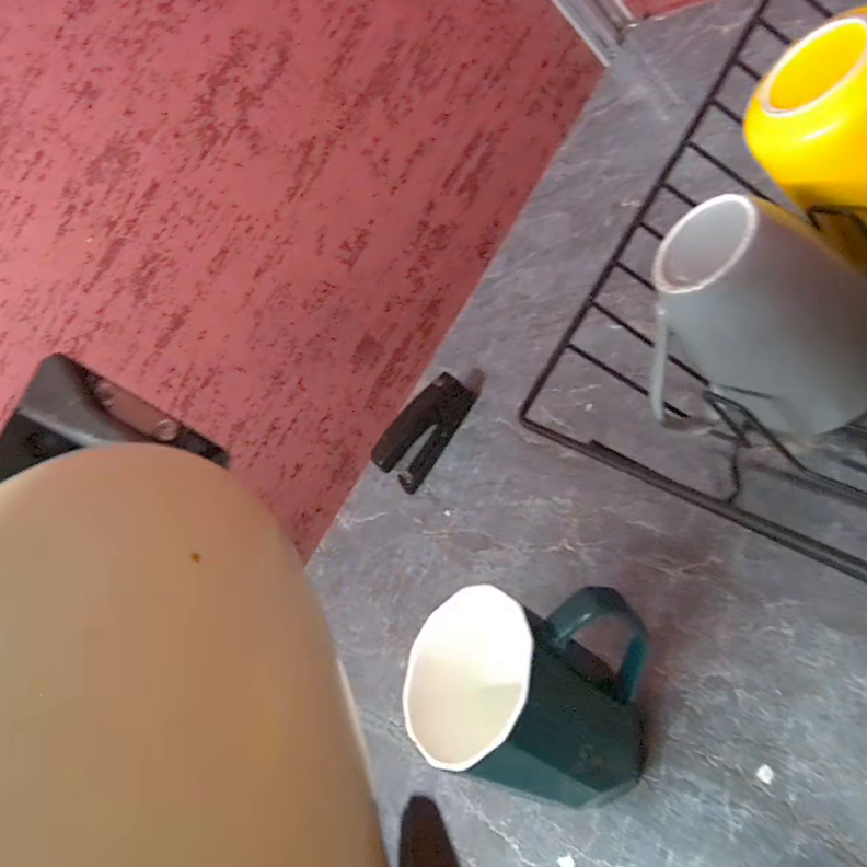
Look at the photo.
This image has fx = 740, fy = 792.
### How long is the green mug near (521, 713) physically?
117 mm

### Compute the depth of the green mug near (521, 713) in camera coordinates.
323 mm

